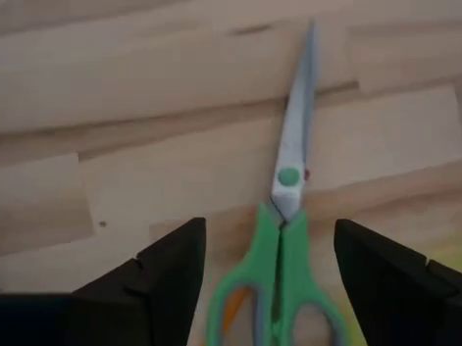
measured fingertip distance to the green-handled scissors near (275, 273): 5.9 centimeters
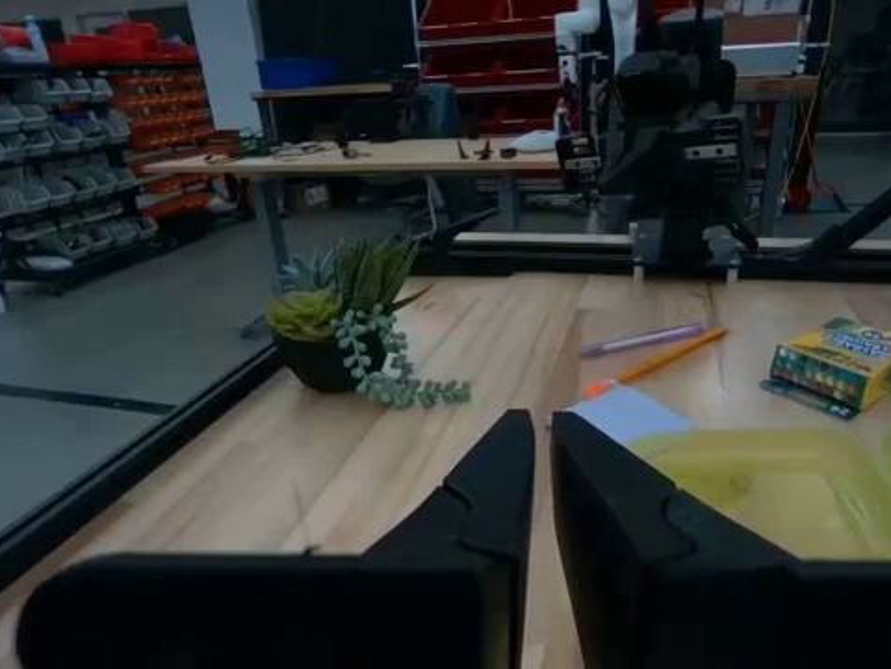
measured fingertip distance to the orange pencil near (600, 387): 38.9 centimeters
